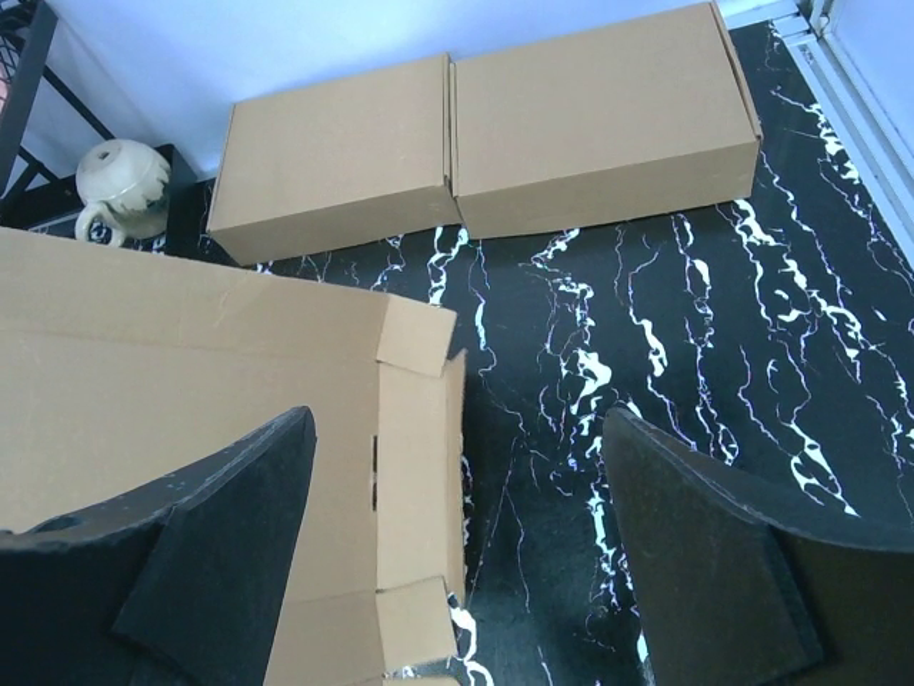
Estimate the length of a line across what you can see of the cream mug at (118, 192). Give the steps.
True size ≈ 9.1 cm
Opposite edges: (77, 191), (165, 194)
Apparent size = √((165 − 77)² + (194 − 191)²) = 88 px
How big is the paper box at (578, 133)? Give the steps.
True size ≈ 25.8 cm
Opposite edges: (454, 163), (747, 94)
Apparent size = √((747 − 454)² + (163 − 94)²) = 301 px
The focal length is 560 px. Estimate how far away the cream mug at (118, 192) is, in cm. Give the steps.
Distance from the camera = focal length × true size ÷ apparent size = 560 × 9.1 ÷ 88 = 57.9 cm
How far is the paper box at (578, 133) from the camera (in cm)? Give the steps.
Distance from the camera = focal length × true size ÷ apparent size = 560 × 25.8 ÷ 301 = 48.0 cm
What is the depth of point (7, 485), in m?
0.30
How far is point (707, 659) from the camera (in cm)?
8.6
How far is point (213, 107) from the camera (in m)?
0.65
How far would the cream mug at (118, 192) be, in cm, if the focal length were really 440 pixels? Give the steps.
Distance from the camera = focal length × true size ÷ apparent size = 440 × 9.1 ÷ 88 = 45.5 cm
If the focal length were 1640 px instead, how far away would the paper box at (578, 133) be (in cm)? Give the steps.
Distance from the camera = focal length × true size ÷ apparent size = 1640 × 25.8 ÷ 301 = 140.6 cm
